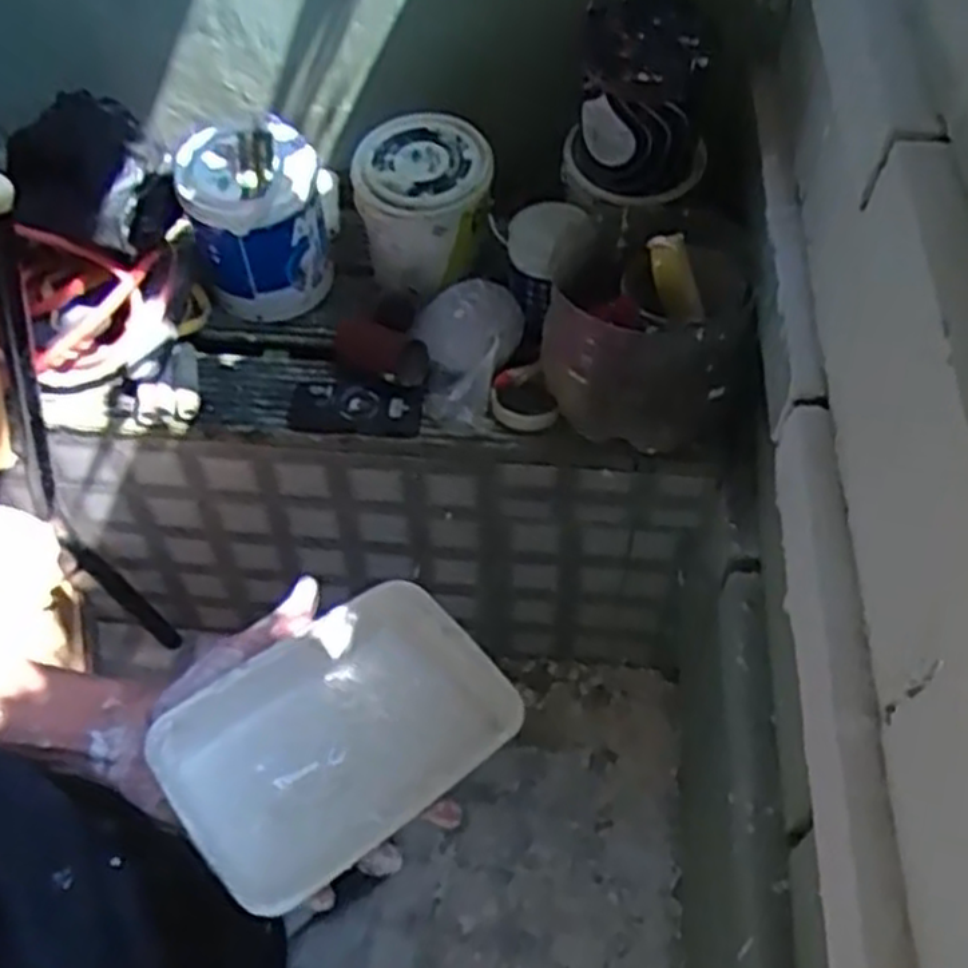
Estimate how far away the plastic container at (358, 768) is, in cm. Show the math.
Opposite edges: (192, 843), (471, 638)
Physical span ≈ 17.5 cm
Apparent span = √((471 - 192)² + (843 - 638)²) = 346 px
Focal length ≈ 1000 px
Depth = focal length · physical span / apparent span = 1000 · 17.5 / 346 = 50.6 cm
